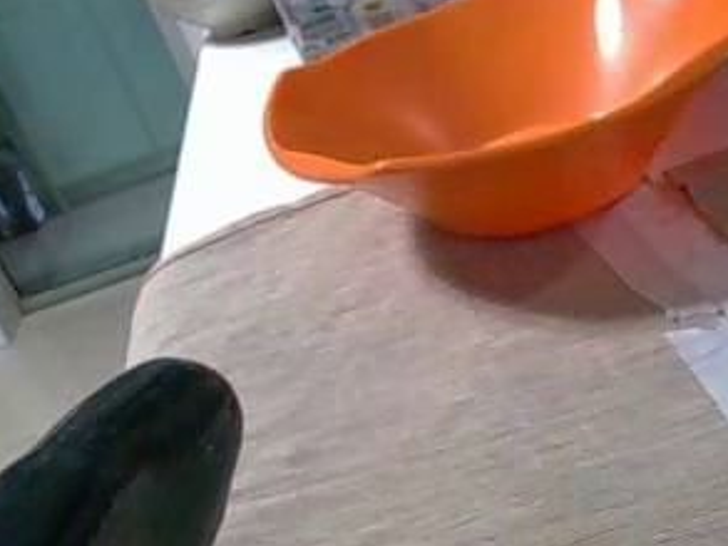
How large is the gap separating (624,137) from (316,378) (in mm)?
128

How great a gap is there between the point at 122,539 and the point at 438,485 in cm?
19.7

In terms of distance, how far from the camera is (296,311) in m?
0.38

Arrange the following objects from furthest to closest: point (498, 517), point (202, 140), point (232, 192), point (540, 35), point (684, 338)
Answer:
point (202, 140) > point (232, 192) > point (540, 35) > point (684, 338) > point (498, 517)

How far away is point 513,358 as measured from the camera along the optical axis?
0.31 metres

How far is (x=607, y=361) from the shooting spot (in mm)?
289

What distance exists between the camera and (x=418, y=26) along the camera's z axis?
0.46 metres

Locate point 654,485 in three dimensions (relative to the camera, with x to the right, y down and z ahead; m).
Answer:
(0.071, 0.052, 0.238)

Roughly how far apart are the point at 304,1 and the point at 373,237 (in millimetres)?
206

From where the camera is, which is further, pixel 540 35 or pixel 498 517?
pixel 540 35

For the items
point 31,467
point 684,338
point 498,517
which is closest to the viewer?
point 31,467

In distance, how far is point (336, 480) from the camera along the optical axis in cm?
28.1

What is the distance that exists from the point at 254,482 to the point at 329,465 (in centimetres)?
2.2

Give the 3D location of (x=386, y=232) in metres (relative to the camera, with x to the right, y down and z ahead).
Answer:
(0.009, -0.016, 0.417)

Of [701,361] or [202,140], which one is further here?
[202,140]

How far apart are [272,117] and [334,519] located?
0.622ft

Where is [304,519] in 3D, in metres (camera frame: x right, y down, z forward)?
(-0.016, 0.067, 0.270)

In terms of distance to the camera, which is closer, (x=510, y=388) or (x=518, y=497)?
(x=518, y=497)

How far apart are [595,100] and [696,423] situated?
8.38 inches

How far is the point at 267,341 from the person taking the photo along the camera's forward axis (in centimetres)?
36.7

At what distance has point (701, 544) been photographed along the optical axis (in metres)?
0.22

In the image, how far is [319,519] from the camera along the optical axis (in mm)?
268

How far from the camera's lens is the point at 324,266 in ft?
1.33
